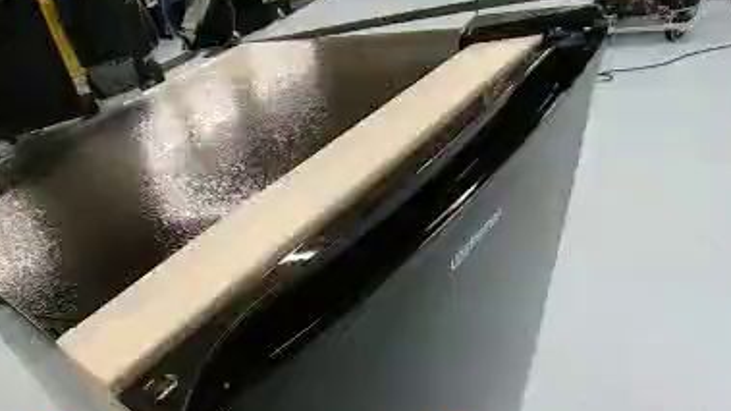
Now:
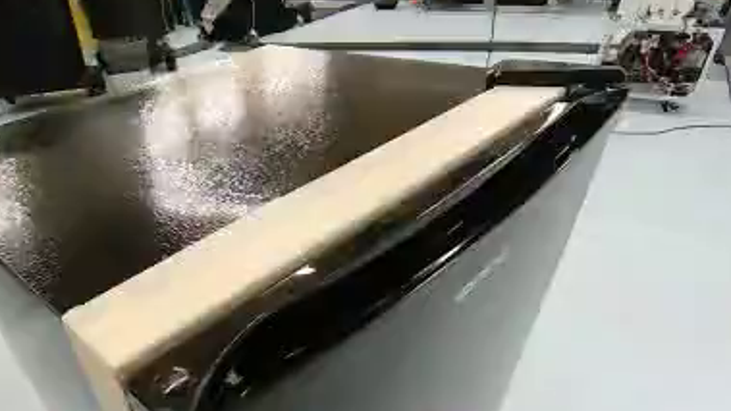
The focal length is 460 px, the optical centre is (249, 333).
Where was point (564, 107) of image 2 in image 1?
[541, 54]
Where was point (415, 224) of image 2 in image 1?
[400, 196]
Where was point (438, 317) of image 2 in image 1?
[436, 288]
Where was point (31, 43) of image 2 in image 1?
[23, 82]
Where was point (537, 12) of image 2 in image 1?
out of view
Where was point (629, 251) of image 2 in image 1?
[652, 190]
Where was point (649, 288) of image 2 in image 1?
[678, 225]
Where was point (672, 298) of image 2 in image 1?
[704, 232]
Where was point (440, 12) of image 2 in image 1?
out of view
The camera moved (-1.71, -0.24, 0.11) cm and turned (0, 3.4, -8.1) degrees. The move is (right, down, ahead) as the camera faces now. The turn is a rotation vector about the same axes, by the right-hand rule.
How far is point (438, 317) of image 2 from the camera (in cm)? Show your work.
Same point in image 1: (436, 288)
Lens distortion: small
Corrected for the turn = (436, 288) rotated by (0, -3.4, 8.1) degrees = (409, 313)
Shift in x = 409 - 438 = -29 px
Pixels from centre = 409 - 249 = 160 px
Depth = (focal length × move right - pixels from centre × move ahead) / shift = (460 × (-1.71) - 160 × 0.11) / (-29) = (-786.6 - 17.6) / (-29) = -804.2 / (-29) = 27.7 cm
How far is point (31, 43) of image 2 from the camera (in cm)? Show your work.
Same point in image 1: (23, 82)
Lens distortion: small
Corrected for the turn = (23, 82) rotated by (0, -3.4, 8.1) degrees = (27, 42)
Shift in x = 27 - 31 = -4 px, too small to triangulate
Depth by eye ≈ 323.1 cm
